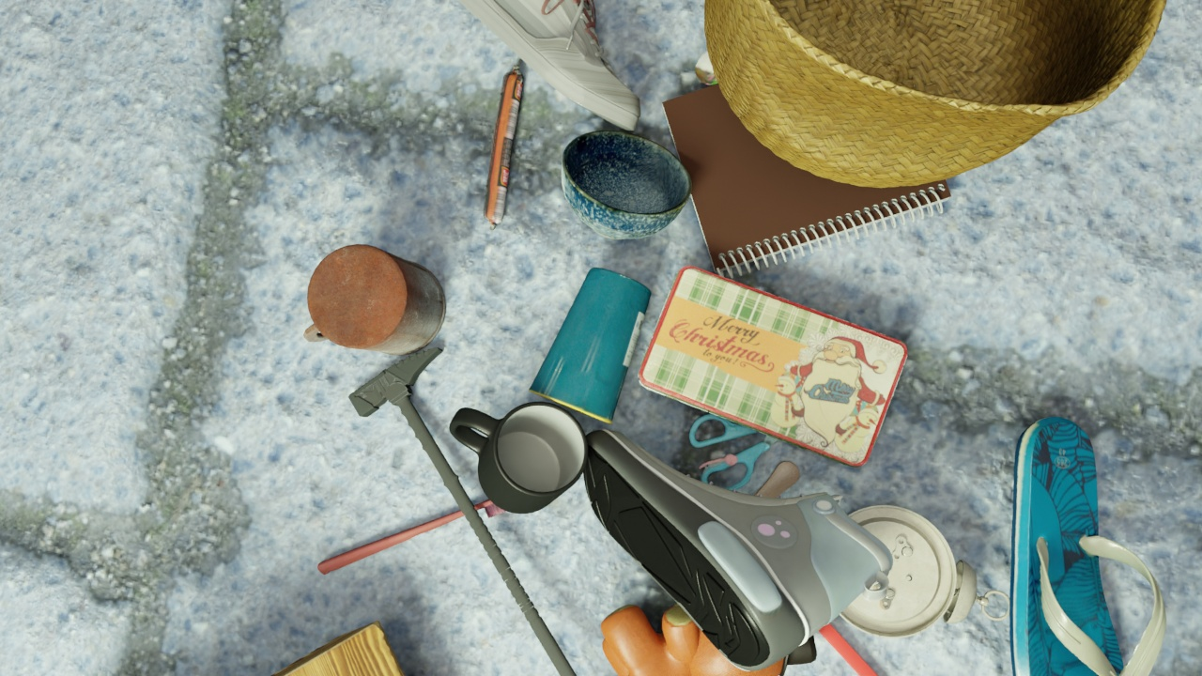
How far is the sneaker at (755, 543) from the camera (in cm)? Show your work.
Opposite edges: (591, 431), (797, 652)
Actual size across the view ≈ 24.5 cm
Size in pixels = √((797 − 591)² + (652 − 431)²) = 302 px
Focal length ≈ 860 px
Distance = focal length × actual size ÷ size in pixels = 860 × 24.5 ÷ 302 = 69.8 cm
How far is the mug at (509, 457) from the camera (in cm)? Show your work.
Opposite edges: (450, 432), (584, 432)
Actual size across the view ≈ 11.3 cm
Size in pixels = 584 − 450 = 134 px
Distance = focal length × actual size ÷ size in pixels = 860 × 11.3 ÷ 134 = 72.5 cm
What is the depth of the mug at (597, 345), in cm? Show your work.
Opposite edges: (624, 276), (569, 408)
Actual size across the view ≈ 12.5 cm
Size in pixels = √((624 − 569)² + (408 − 276)²) = 143 px
Distance = focal length × actual size ÷ size in pixels = 860 × 12.5 ÷ 143 = 75.2 cm
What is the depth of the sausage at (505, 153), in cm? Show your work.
Opposite edges: (519, 59), (493, 226)
Actual size across the view ≈ 15.6 cm
Size in pixels = √((519 − 493)² + (226 − 59)²) = 169 px
Distance = focal length × actual size ÷ size in pixels = 860 × 15.6 ÷ 169 = 79.4 cm
